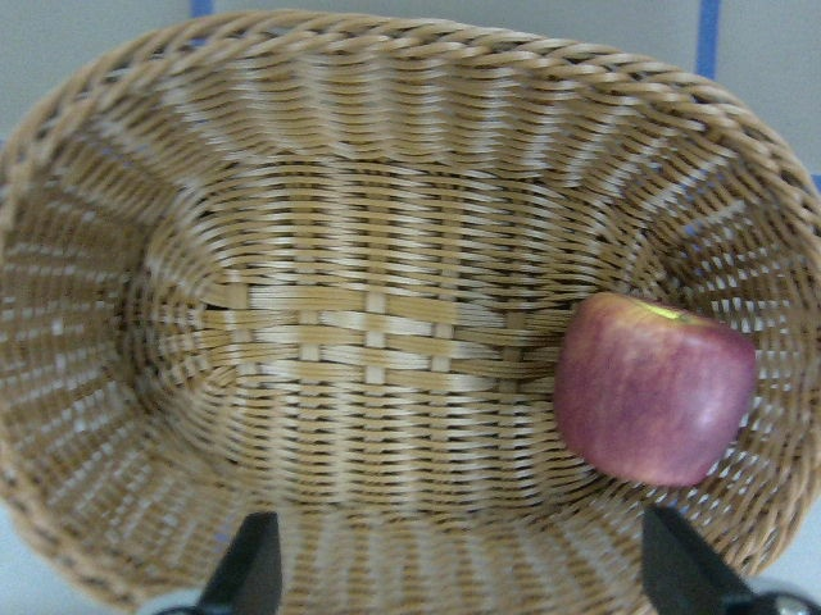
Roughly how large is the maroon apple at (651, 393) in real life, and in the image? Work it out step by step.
True span ≈ 6.9 cm
Edges: (630, 480), (673, 307)
Span in the image = √((673 - 630)² + (480 - 307)²) = 178 px
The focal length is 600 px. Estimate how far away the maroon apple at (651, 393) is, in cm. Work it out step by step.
Depth = focal length × true span / span in the image = 600 × 6.9 / 178 = 23.3 cm
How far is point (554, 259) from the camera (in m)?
0.283
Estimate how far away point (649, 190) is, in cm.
26.8
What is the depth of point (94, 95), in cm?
20.4
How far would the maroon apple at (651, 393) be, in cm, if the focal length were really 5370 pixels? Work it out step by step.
Depth = focal length × true span / span in the image = 5370 × 6.9 / 178 = 208.2 cm
